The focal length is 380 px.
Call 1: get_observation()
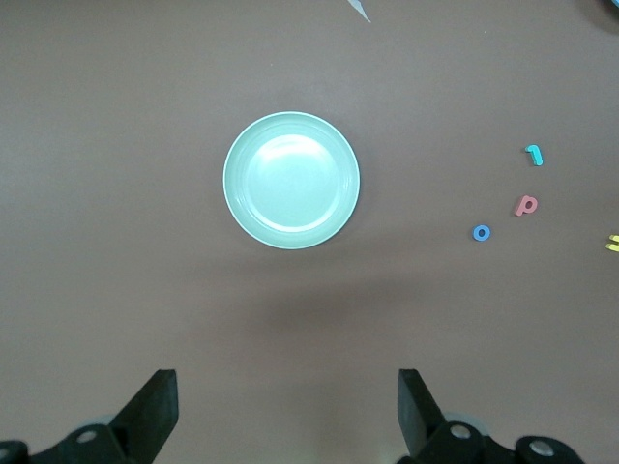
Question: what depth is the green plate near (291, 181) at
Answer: 56.0 cm.

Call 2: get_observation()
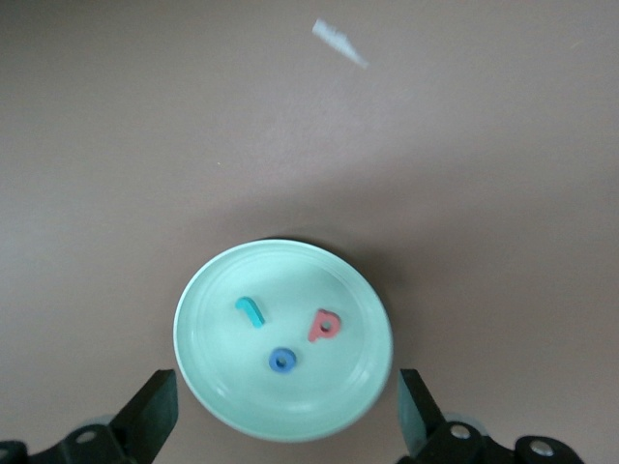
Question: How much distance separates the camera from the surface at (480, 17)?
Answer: 29.2 cm.

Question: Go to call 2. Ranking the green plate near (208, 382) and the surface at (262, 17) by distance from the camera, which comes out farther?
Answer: The green plate near (208, 382).

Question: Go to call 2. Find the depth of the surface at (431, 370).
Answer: 35.7 cm.

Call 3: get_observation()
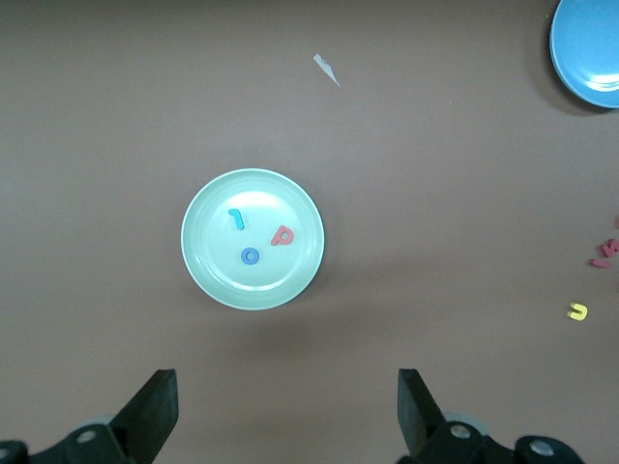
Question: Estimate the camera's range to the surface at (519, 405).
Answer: 58.4 cm.

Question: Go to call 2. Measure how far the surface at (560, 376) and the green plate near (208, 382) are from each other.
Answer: 33.2 cm.

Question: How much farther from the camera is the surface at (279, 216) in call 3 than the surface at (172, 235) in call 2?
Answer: 18.8 cm.

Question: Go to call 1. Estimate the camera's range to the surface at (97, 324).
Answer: 61.3 cm.

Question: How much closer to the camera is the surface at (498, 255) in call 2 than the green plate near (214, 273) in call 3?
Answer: 20.3 cm.

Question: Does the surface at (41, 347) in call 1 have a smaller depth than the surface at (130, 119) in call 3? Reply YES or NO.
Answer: NO.

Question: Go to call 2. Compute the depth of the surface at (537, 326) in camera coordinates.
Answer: 34.0 cm.

